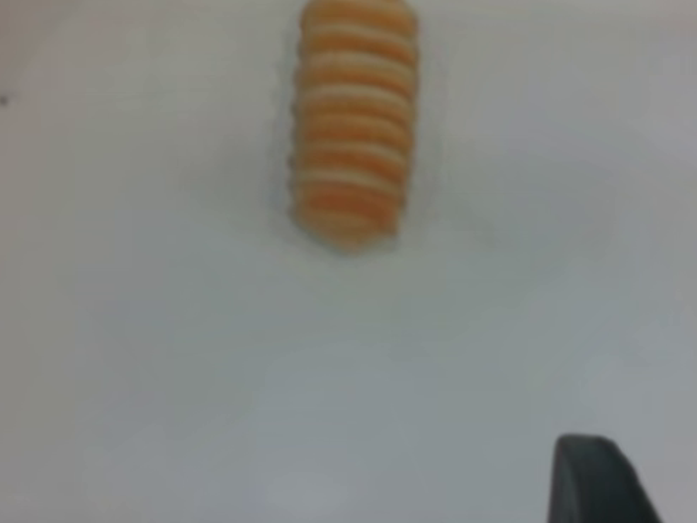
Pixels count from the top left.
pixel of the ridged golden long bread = (352, 107)
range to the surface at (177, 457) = 41.4 cm.
